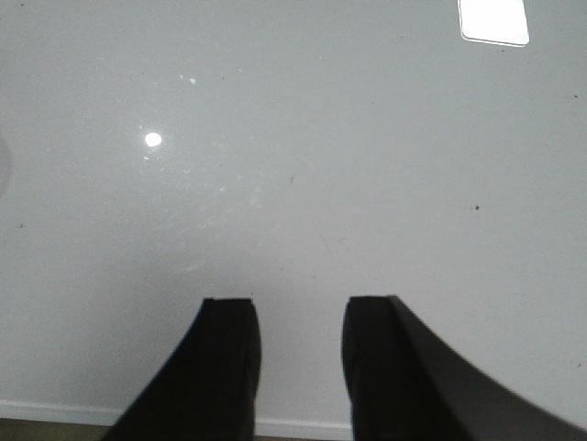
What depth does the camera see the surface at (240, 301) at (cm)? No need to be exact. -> About 10 centimeters.
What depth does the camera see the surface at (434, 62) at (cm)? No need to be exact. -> About 42 centimeters.
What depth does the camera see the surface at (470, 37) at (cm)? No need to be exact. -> About 44 centimeters.
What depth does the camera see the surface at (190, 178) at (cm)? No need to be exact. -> About 35 centimeters.
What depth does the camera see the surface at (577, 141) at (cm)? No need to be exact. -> About 40 centimeters.
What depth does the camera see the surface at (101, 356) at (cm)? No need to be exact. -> About 30 centimeters.
